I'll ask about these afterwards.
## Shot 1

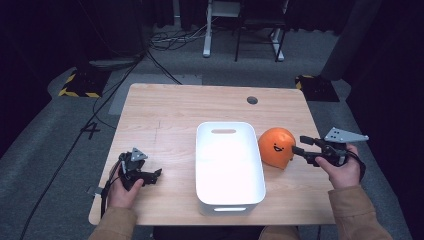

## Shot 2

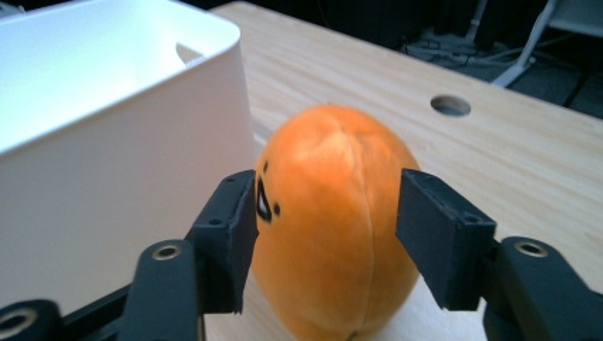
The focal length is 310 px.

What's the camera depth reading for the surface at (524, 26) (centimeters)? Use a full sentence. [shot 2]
The surface at (524, 26) sits 177.0 centimeters from the camera.
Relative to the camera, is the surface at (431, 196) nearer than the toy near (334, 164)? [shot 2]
yes
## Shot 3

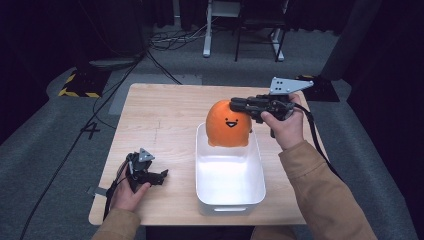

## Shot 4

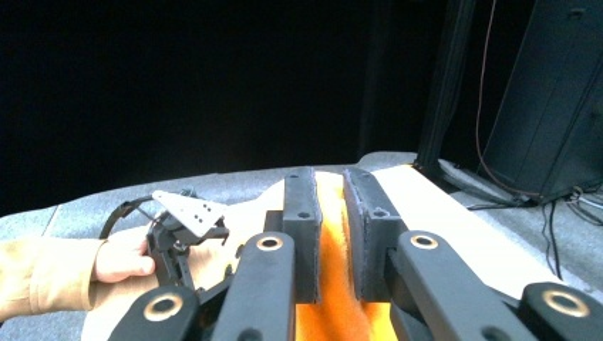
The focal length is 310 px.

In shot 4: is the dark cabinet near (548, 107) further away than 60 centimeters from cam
yes
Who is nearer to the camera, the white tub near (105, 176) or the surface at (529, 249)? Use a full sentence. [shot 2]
Out of the white tub near (105, 176) and the surface at (529, 249), closest to the camera is the surface at (529, 249).
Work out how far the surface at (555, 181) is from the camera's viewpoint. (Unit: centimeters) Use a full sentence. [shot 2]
The camera is separated from the surface at (555, 181) by 30.4 centimeters.
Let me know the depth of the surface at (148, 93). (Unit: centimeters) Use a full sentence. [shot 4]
Relative to the camera, the surface at (148, 93) sits at a depth of 116.3 centimeters.
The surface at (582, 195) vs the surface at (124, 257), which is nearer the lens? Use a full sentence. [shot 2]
Looking at the surface at (582, 195) and the surface at (124, 257), the camera sits closer to the surface at (124, 257).
